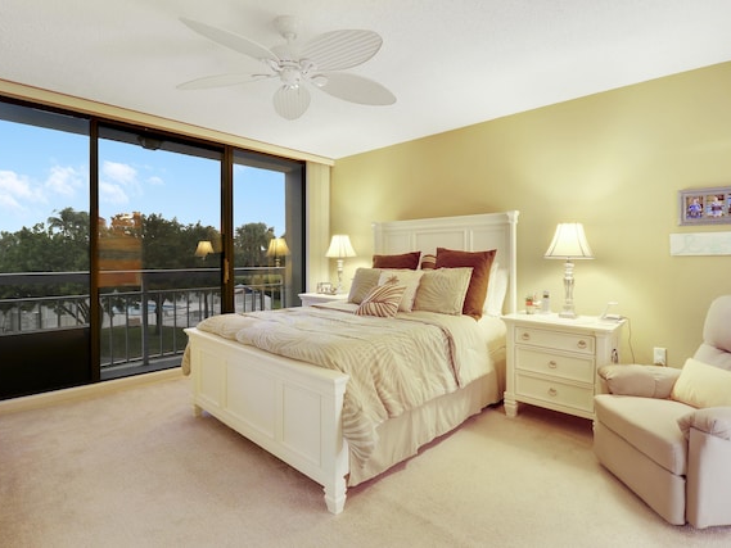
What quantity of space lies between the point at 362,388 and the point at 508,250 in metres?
2.10

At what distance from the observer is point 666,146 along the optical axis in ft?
9.05

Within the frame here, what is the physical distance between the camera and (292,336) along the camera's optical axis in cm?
225

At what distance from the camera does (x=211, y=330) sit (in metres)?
2.85

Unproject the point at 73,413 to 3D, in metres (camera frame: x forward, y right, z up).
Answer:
(3.10, -2.25, -1.08)

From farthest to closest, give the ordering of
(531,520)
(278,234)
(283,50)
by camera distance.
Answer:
(278,234)
(283,50)
(531,520)

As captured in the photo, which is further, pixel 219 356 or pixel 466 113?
pixel 466 113

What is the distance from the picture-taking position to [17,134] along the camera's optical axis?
349 cm

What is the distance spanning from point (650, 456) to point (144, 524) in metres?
2.34

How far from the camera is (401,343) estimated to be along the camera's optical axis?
231cm

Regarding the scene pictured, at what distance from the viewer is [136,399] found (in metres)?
3.39

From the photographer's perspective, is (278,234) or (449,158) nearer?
(449,158)

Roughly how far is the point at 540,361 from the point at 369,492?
155cm

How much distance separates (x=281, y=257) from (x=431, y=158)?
2244 mm

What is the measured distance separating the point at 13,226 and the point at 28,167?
1.78 feet

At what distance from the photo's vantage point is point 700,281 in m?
2.65

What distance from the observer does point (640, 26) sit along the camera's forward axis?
7.13 ft

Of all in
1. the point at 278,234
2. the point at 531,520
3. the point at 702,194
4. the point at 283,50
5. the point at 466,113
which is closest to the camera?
the point at 531,520

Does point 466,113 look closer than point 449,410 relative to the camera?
No

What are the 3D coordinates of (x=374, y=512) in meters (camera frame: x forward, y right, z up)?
(1.88, 0.04, -1.13)

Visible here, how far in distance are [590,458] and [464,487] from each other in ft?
2.82

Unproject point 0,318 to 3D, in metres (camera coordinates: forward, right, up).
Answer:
(3.51, -3.18, -0.39)

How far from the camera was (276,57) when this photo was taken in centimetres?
209
